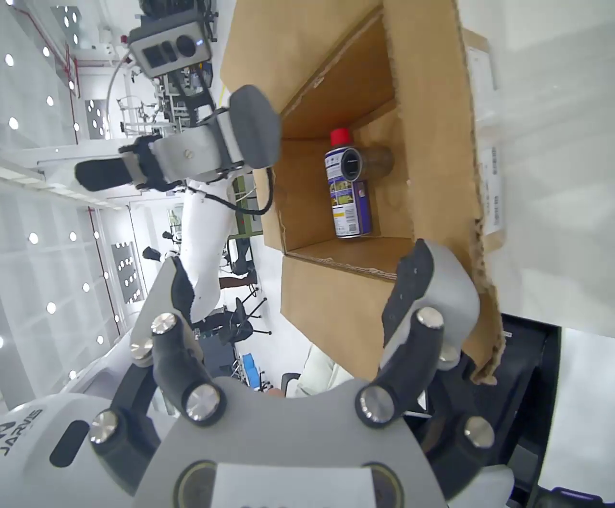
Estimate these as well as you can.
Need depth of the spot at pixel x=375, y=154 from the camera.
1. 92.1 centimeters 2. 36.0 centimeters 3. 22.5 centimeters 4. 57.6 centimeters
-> 2
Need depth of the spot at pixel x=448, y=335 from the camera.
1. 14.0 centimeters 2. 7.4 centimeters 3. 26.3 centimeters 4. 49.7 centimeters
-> 2
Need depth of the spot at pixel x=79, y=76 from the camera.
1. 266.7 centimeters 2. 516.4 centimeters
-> 2
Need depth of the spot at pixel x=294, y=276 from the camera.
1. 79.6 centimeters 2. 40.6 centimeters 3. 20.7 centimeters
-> 2
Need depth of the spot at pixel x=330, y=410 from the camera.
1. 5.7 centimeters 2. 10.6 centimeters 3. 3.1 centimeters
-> 1
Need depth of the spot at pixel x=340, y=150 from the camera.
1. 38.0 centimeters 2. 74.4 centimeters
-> 1
